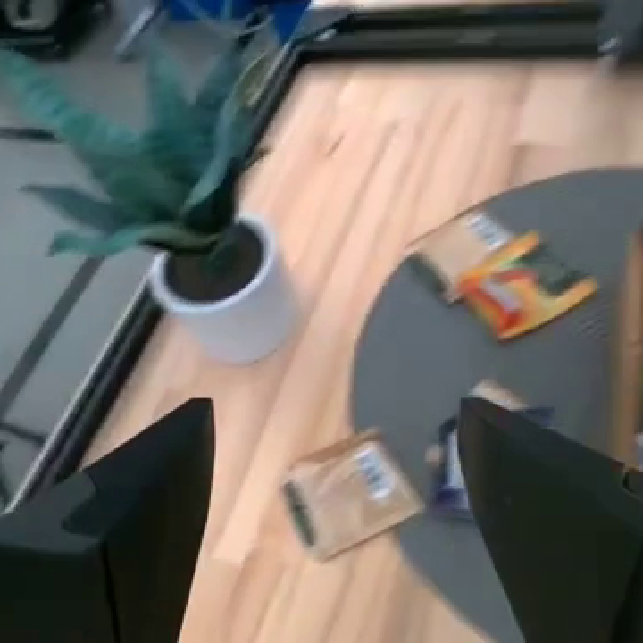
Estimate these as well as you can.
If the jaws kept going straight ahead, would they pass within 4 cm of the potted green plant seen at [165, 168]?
no
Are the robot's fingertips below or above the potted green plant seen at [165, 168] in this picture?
below
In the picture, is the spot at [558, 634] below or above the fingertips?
below
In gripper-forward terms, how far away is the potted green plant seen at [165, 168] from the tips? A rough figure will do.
26 cm
